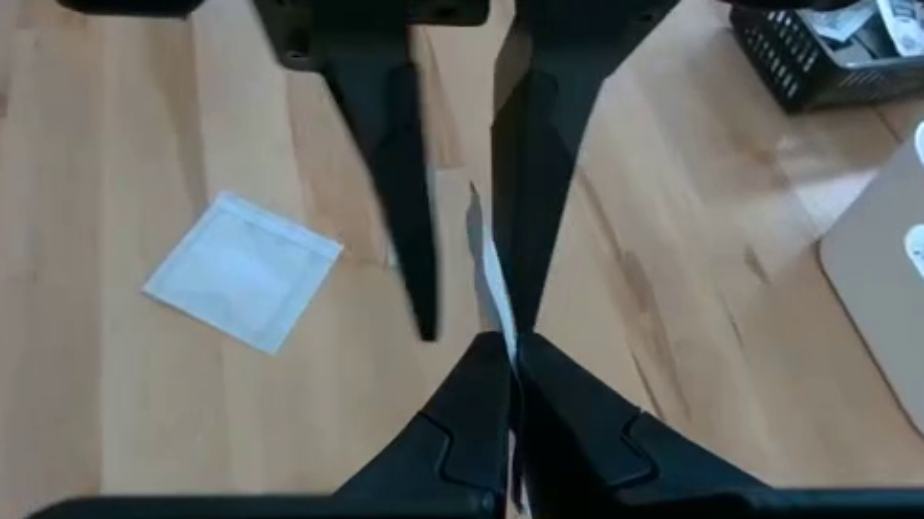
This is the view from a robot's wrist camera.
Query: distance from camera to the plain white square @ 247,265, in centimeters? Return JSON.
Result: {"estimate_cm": 27.8}
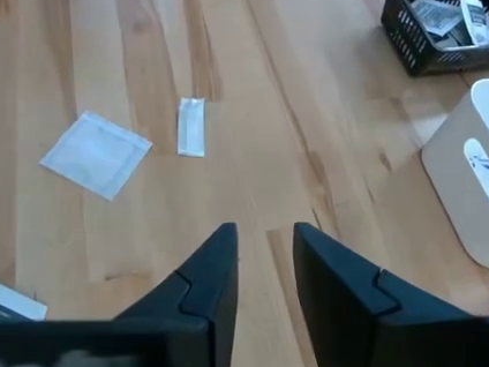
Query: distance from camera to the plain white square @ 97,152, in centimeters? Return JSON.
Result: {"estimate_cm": 29.9}
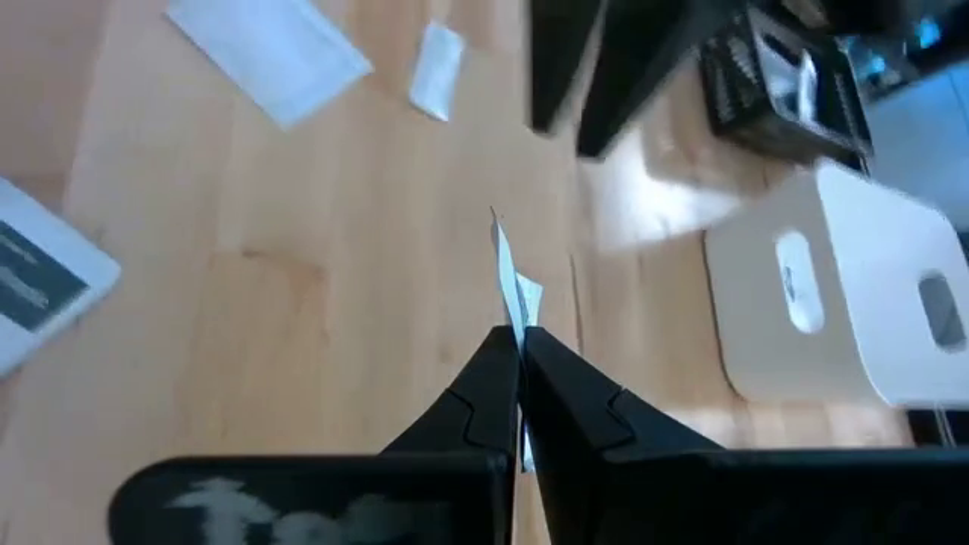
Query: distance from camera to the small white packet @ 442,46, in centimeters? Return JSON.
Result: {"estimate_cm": 26.9}
